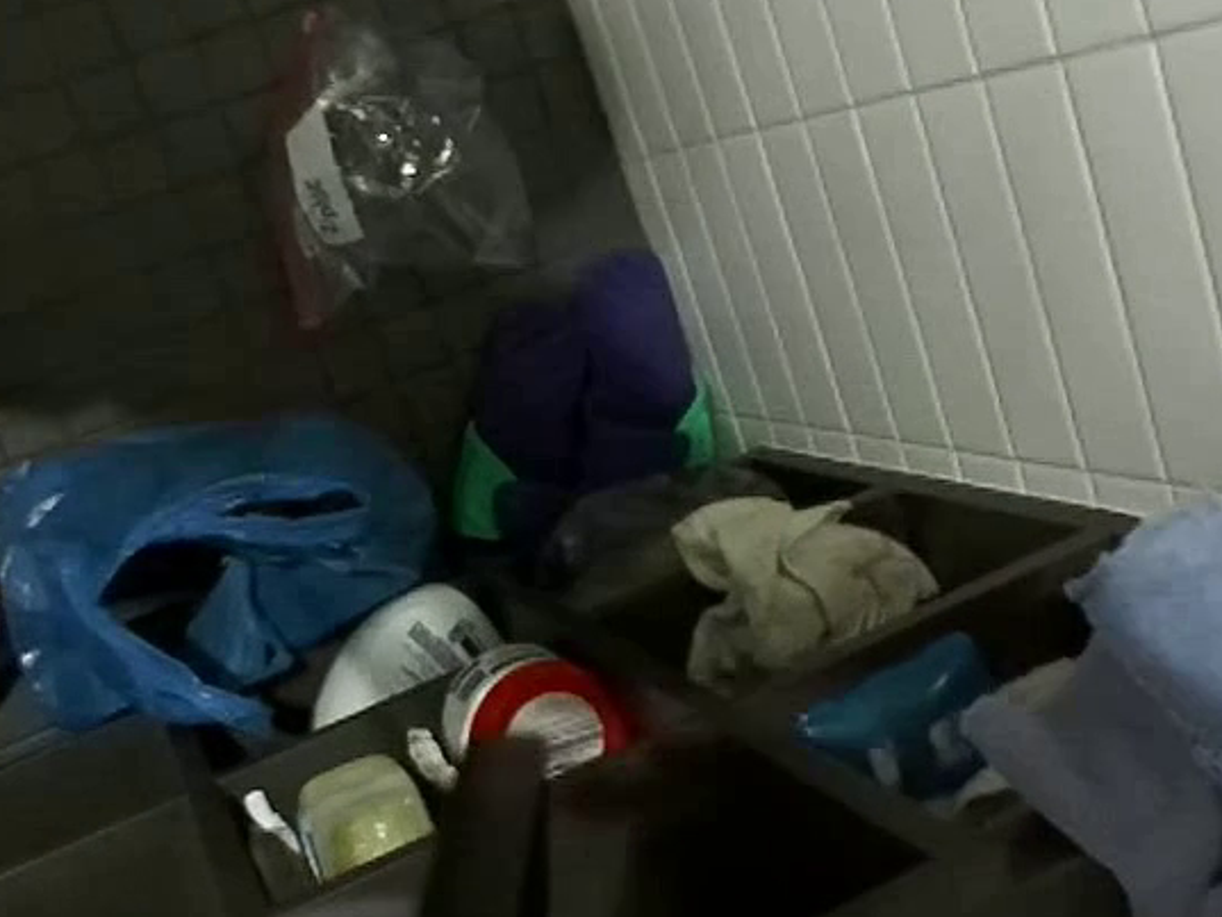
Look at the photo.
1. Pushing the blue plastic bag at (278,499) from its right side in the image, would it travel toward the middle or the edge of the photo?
the edge
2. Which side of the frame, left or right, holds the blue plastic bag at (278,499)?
left
